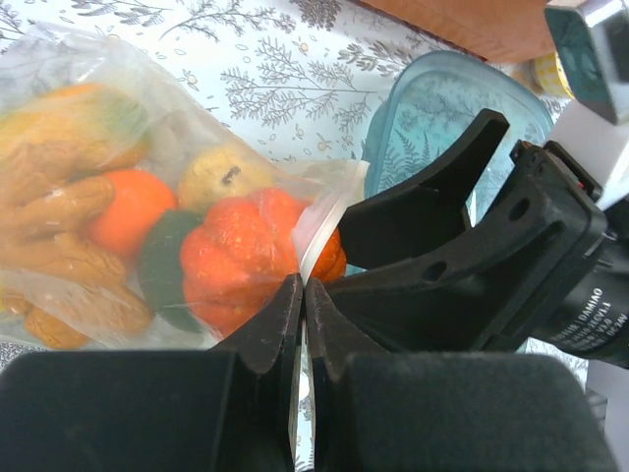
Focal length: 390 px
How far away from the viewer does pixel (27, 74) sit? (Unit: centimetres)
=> 28 cm
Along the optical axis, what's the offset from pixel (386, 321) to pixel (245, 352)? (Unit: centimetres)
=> -7 cm
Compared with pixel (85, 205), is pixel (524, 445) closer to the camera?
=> yes
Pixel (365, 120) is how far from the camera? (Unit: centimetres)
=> 41 cm
